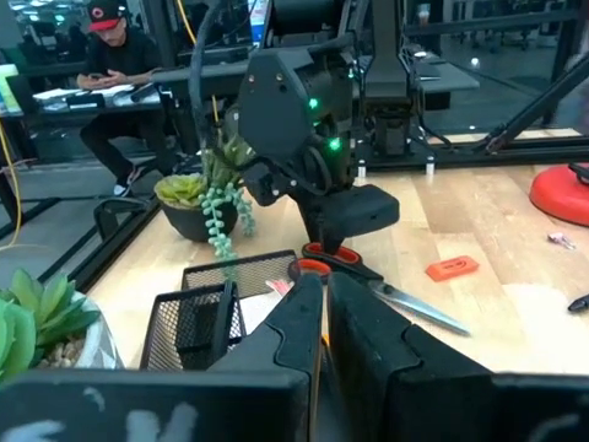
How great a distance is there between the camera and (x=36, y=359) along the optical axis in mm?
162

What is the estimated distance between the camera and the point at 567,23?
2.972m

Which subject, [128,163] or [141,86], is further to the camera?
[128,163]

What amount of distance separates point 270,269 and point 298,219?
0.581 feet

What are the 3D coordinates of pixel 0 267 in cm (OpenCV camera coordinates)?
(-157.0, 24.5, 206.6)

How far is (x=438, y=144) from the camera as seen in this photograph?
0.668 m

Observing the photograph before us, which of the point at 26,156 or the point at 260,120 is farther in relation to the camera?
the point at 26,156

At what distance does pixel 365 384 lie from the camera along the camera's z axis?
7.4 cm

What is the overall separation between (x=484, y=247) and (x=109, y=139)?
253.8 cm

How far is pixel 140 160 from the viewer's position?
285.3 centimetres

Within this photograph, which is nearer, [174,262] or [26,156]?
[174,262]

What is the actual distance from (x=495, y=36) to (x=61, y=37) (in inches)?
133.23

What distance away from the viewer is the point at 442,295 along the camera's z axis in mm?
373

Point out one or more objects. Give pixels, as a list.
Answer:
- cap (104, 11)

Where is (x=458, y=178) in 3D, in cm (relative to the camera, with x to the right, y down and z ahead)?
(24.7, -6.4, 60.4)

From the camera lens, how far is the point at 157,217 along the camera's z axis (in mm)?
576

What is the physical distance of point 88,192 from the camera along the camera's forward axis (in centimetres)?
292.2

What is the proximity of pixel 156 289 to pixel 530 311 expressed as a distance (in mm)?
360
